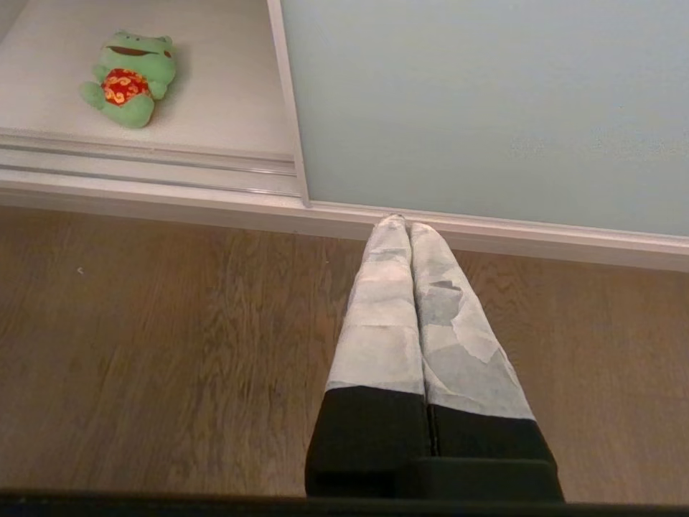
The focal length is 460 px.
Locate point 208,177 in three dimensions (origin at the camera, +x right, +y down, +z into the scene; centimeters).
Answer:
(-21.8, -13.0, 74.9)

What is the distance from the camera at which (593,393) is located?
67.0cm

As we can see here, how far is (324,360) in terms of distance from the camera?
2.256 ft

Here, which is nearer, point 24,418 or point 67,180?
point 24,418

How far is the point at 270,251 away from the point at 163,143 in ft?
0.821

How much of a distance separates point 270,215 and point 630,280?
604 mm

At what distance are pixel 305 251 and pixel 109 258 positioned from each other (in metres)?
0.317

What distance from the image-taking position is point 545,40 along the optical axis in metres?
0.428

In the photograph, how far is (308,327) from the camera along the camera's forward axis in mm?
710

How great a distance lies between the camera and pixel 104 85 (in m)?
0.744

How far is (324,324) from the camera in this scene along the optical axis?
2.336 feet

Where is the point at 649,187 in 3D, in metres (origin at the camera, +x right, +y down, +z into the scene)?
(0.402, -0.094, 0.591)

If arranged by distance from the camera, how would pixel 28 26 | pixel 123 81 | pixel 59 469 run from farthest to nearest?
pixel 28 26
pixel 123 81
pixel 59 469

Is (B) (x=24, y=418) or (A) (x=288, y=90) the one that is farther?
(B) (x=24, y=418)

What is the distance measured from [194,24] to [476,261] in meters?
0.690

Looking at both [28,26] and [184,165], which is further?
[28,26]

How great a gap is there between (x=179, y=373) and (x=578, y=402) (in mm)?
587

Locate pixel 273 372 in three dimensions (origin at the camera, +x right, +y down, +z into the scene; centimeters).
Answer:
(-10.3, 16.7, 68.0)

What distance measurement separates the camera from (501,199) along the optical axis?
2.136 ft

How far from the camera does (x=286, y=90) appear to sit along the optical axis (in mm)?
515

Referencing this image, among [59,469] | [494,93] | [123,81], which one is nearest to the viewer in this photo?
[494,93]

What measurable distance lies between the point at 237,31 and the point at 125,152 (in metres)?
0.320

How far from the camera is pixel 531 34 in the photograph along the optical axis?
0.424m
